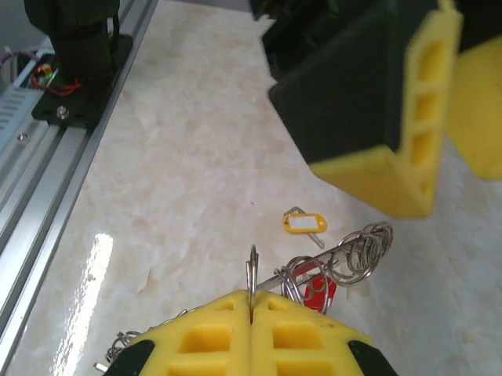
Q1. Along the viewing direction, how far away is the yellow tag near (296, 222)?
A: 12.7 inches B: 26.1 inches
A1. A

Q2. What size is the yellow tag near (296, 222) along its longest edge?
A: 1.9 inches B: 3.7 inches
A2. A

